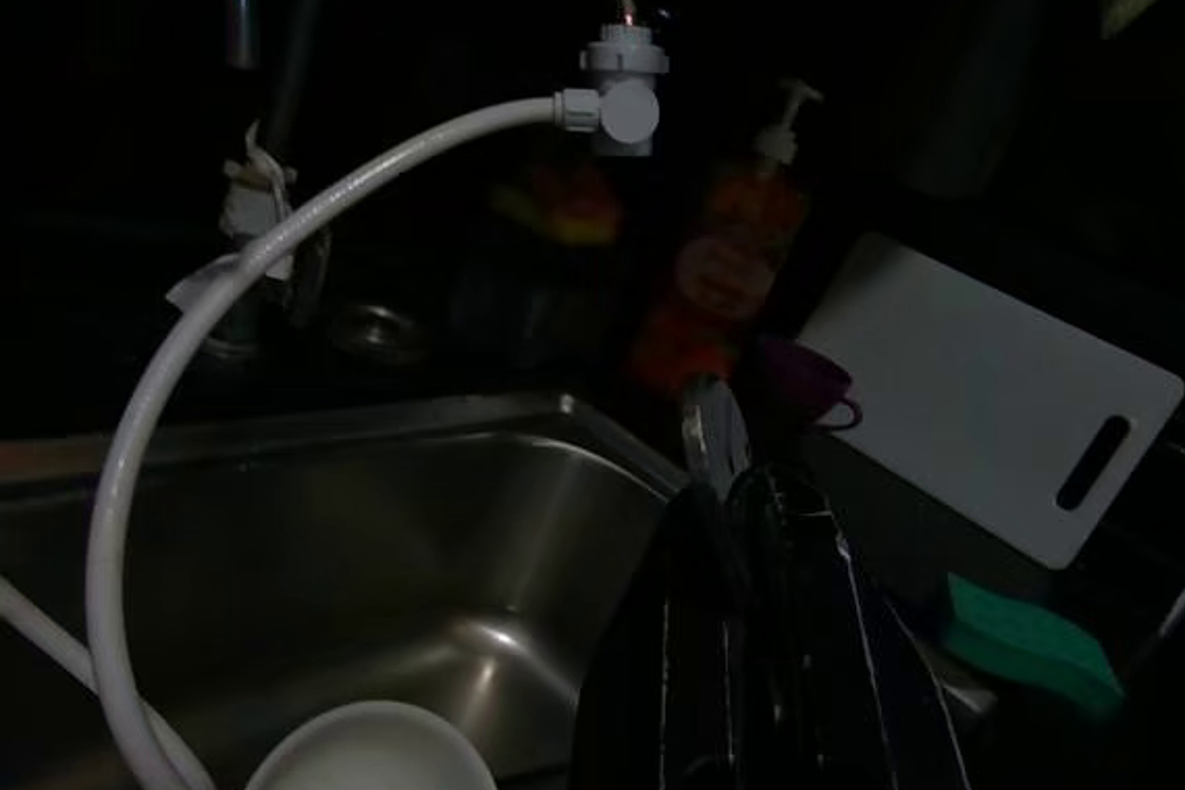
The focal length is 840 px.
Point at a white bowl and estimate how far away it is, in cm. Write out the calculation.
Position in the image: (381, 753)
Opposite edges: (253, 778), (494, 782)
Size in pixels = √((494 − 253)² + (782 − 778)²) = 241 px
True size ≈ 13.0 cm
Depth = focal length × true size / size in pixels = 840 × 13.0 / 241 = 45.3 cm
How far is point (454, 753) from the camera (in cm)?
48.9
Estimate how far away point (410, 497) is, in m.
0.553
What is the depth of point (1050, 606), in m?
0.666
